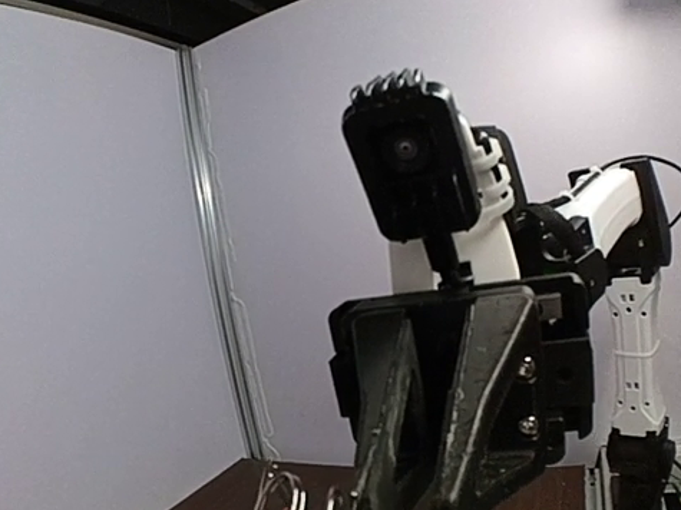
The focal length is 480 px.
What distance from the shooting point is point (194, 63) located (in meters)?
1.01

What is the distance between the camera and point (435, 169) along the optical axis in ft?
0.49

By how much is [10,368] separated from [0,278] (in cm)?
13.3

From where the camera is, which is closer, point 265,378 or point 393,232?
point 393,232

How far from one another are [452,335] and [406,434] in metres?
0.04

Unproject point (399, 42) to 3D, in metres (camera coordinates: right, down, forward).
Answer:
(0.107, -0.384, 0.811)

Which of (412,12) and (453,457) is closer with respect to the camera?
(453,457)

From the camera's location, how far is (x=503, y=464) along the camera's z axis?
136mm

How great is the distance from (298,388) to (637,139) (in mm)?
796

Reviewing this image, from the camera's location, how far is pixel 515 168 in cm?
27.7

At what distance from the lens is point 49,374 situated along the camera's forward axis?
630 millimetres

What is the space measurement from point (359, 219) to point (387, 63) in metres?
0.29

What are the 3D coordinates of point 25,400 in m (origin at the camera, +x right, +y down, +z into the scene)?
(-0.464, 0.208, 0.581)

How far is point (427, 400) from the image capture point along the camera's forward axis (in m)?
0.17

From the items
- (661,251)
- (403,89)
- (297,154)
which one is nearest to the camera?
(403,89)

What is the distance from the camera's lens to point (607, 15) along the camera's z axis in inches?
25.52

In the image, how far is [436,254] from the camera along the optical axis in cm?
17.4

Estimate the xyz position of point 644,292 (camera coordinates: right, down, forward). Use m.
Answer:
(0.326, 0.036, 0.447)

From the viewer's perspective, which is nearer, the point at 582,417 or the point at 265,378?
the point at 582,417

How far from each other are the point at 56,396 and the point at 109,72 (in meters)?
0.61

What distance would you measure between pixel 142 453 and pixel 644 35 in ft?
3.67

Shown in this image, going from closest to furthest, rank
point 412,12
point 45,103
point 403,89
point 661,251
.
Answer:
point 403,89, point 661,251, point 45,103, point 412,12

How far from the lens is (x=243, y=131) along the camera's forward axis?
0.97m
